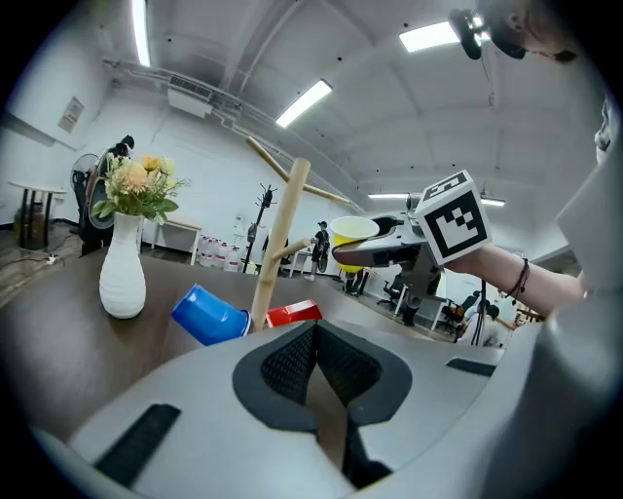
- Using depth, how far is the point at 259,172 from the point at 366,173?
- Approx. 318 cm.
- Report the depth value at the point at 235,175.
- Approx. 272 cm.
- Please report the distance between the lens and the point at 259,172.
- Approx. 303 cm.
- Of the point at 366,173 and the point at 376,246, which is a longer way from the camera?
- The point at 366,173.
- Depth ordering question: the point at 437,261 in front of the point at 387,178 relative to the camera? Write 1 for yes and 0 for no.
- 1
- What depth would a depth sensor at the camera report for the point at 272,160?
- Approx. 15 cm.
